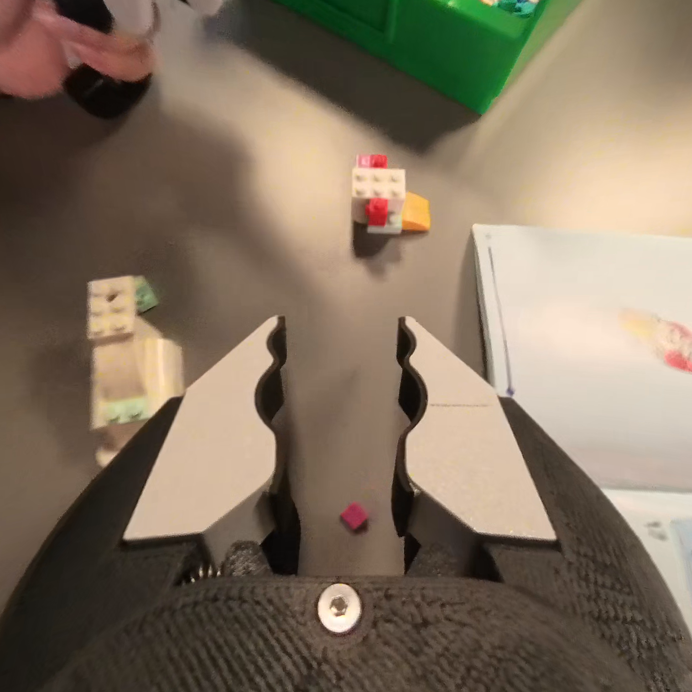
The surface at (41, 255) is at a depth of 17.7 cm.
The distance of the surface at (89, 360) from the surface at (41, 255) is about 6.2 cm.
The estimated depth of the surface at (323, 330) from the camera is 17.1 cm.
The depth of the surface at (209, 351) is 16.6 cm.
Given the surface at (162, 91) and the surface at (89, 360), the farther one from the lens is the surface at (162, 91).
